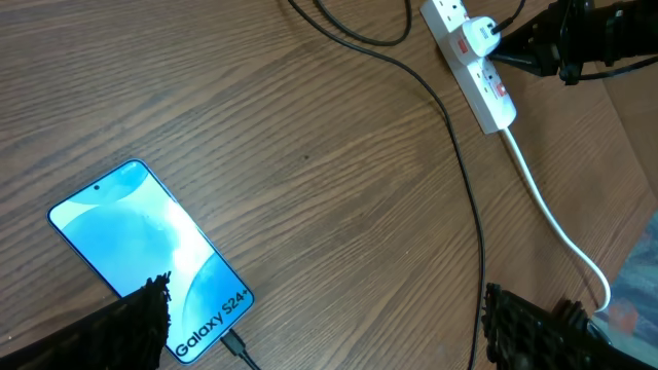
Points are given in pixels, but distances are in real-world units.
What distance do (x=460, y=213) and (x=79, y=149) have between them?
40.8 cm

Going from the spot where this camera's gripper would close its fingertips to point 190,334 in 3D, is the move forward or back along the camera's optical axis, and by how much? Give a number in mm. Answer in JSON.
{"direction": "forward", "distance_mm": 169}

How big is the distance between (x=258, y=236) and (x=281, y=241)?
2.2 centimetres

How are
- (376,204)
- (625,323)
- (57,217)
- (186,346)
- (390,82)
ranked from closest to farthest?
(57,217), (186,346), (376,204), (390,82), (625,323)

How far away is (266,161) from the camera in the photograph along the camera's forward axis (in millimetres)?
324

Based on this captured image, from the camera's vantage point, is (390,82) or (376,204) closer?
(376,204)

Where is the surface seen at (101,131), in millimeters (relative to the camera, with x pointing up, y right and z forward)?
(44, -183, 265)

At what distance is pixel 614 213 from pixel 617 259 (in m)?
0.085

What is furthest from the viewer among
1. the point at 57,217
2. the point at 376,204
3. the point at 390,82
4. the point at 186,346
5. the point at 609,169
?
the point at 609,169

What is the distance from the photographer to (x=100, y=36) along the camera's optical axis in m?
0.276

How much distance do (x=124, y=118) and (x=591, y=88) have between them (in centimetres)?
79.5

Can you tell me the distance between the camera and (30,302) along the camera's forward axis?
0.230 metres

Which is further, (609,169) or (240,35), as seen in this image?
(609,169)

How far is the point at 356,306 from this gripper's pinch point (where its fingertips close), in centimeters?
26.7

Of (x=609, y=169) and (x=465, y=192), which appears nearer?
(x=465, y=192)

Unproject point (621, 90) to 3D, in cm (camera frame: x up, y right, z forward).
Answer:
(19.2, 59.1, 67.0)

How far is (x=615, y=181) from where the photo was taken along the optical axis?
636mm

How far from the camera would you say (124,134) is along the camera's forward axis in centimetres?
27.2

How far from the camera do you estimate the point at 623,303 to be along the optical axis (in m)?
0.772

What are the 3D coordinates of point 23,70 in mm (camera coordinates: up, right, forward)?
(87, -231, 249)

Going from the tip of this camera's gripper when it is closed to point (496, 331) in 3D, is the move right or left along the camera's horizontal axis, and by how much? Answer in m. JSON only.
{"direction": "right", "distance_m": 0.047}

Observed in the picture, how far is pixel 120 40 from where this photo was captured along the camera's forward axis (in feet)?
0.925

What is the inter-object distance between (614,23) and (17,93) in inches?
21.48

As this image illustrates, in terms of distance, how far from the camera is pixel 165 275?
26.2 centimetres

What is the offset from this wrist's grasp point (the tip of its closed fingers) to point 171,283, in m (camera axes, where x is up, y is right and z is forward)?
(-0.044, -0.125, 0.169)

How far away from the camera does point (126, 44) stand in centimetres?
28.4

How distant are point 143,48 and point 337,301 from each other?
29.5cm
